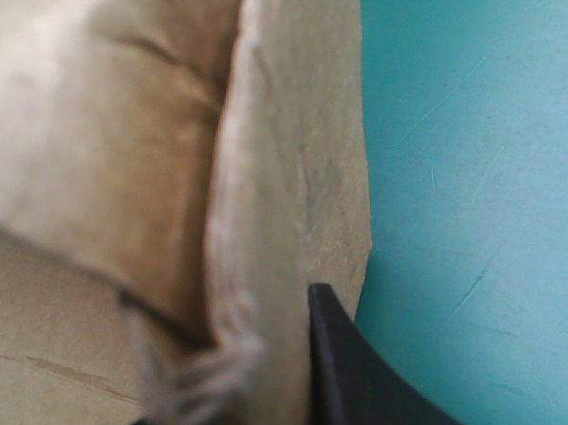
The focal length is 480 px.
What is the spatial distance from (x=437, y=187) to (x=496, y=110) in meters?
0.05

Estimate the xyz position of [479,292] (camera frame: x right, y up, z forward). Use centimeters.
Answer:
(8.9, -3.7, 22.0)

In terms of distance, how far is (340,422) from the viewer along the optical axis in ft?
0.21

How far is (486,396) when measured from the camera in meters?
0.21

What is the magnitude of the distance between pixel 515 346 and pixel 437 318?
33 mm

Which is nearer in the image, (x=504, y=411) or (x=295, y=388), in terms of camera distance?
(x=295, y=388)

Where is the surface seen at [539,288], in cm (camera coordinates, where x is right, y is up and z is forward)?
(11.2, -3.3, 21.1)

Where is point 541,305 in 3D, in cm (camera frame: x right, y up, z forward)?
(11.1, -4.0, 20.9)

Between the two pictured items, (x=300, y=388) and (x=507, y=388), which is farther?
(x=507, y=388)

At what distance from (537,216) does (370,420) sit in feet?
0.62

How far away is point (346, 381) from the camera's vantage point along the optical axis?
77 millimetres

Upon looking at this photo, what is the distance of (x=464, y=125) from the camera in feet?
0.81

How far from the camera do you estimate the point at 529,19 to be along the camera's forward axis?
9.90 inches

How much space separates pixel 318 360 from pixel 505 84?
21.4 centimetres

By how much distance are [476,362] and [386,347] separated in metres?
0.04

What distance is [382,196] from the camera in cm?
25.3

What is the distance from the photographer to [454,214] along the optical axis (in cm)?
23.5

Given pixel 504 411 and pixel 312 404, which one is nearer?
pixel 312 404

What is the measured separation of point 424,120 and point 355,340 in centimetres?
19.2

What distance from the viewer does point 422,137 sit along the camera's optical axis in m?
0.25

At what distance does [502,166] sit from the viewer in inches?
9.19
